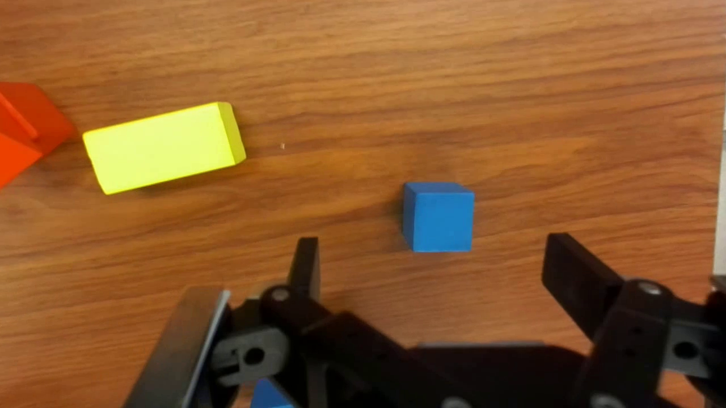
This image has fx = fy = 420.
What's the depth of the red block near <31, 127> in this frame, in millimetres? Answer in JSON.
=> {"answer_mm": 176}
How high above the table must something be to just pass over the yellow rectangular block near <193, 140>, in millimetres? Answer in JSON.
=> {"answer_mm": 29}
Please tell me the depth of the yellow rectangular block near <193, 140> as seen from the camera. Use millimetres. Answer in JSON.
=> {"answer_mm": 182}
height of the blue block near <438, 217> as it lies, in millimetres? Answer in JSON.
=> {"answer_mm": 35}
